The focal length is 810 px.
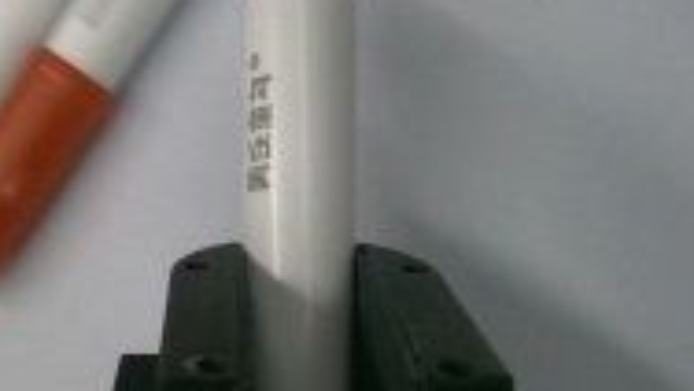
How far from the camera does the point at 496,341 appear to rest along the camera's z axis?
0.126 meters

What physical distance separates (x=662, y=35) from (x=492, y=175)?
0.104 feet

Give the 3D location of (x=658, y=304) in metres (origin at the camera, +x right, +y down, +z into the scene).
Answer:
(0.044, 0.016, 0.122)

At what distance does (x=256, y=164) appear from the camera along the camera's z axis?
0.091m

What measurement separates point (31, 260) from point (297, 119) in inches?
3.12

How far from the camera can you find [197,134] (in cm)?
14.3

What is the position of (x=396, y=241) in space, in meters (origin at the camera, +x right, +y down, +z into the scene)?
(0.008, 0.008, 0.132)

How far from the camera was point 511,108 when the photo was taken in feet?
0.432

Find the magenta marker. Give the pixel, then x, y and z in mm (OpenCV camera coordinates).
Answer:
(297, 142), at (-6, -6, 90)

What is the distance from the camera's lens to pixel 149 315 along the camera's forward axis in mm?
138

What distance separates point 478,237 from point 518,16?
0.118 ft

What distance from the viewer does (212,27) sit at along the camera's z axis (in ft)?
0.479

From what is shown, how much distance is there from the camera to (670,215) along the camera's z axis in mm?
124

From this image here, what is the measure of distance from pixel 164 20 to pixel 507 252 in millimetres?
74

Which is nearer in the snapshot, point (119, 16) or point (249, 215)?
point (249, 215)

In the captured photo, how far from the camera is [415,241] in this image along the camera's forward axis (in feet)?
0.431

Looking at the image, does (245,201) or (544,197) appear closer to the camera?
(245,201)

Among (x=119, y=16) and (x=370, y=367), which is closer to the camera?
(x=370, y=367)
